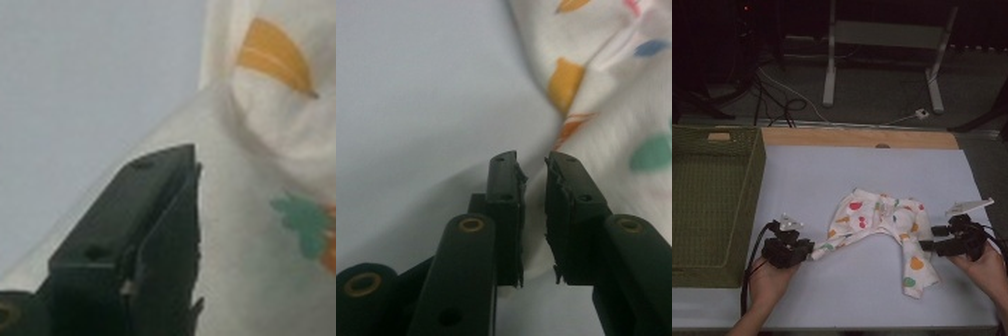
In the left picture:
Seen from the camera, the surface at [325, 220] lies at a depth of 13 cm.
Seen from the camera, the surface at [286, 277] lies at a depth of 13 cm.
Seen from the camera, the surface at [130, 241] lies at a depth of 7 cm.
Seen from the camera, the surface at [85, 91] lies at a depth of 18 cm.
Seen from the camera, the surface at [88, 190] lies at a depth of 17 cm.
